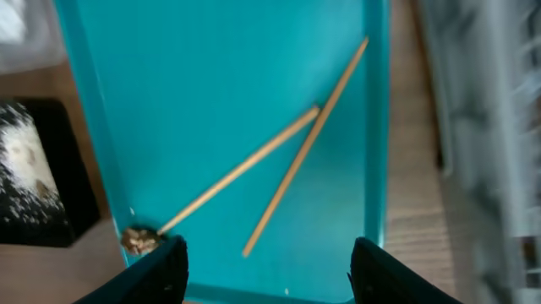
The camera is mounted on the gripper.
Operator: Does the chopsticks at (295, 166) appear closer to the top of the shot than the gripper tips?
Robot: Yes.
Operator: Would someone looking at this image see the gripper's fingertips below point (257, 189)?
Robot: Yes.
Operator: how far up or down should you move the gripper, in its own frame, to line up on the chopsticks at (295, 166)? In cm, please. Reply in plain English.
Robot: The up/down offset of the chopsticks at (295, 166) from the tool axis, in the gripper's frame, is 5.0 cm down.
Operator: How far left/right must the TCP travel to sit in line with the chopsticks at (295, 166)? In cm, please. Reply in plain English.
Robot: The arm's lateral step to align the jaws with the chopsticks at (295, 166) is 2.5 cm to the right.
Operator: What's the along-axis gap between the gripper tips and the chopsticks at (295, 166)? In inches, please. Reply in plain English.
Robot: The gripper's remaining advance to be level with the chopsticks at (295, 166) is 6.2 in.
